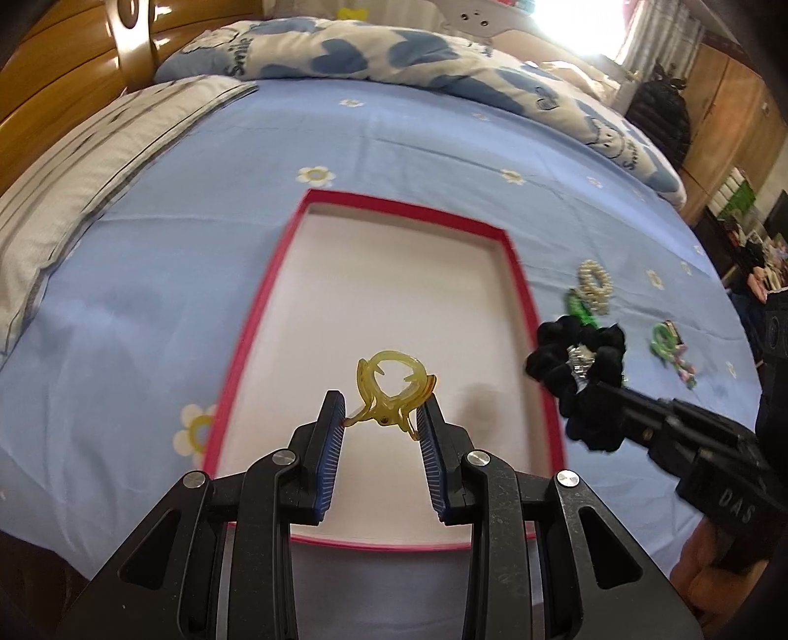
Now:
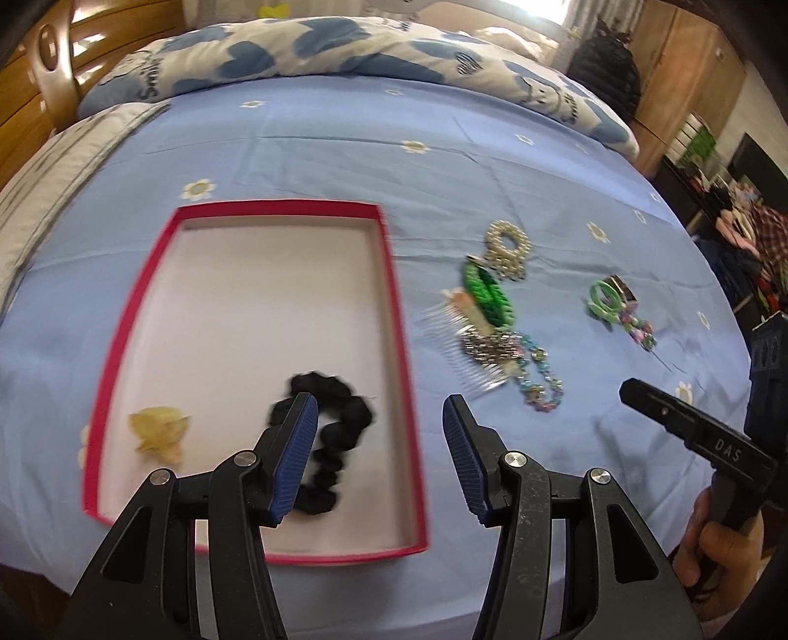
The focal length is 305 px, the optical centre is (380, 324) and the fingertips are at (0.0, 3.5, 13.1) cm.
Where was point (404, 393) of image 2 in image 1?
[544, 405]
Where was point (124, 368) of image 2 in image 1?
[255, 346]
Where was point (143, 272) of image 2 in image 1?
[278, 247]
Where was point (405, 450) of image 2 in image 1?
[541, 453]
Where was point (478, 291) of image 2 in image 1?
[584, 320]
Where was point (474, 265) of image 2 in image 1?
[575, 297]
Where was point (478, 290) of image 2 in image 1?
[584, 319]
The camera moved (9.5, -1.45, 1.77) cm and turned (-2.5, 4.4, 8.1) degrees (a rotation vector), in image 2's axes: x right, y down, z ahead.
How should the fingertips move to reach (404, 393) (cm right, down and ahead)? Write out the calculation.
Match in image 1: (544, 405)
Lens distortion: too large to triangulate
Depth ≈ 19.0 cm
Right of the camera = (x − centre x) × depth / focal length = (404 − 380) × 19.0 / 305 = 1.5 cm
Down from the camera = (y − centre y) × depth / focal length = (393 − 324) × 19.0 / 305 = 4.3 cm
Offset = (right, down, depth) − fingertips = (1.5, 4.3, 19.0) − (0.0, 3.5, 13.1) = (1.5, 0.8, 5.9) cm
If I closed now, would that point be between the fingertips? no
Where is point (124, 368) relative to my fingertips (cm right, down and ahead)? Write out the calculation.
Match in image 1: (255, 346)
Lens distortion: too large to triangulate
Depth ≈ 17.0 cm
Right of the camera ≈ -19.5 cm
Down from the camera ≈ 3.4 cm
Offset = (right, down, depth) − fingertips = (-19.5, 3.4, 17.0) − (0.0, 3.5, 13.1) = (-19.5, -0.1, 3.9) cm
If I closed now, would that point be between the fingertips? no
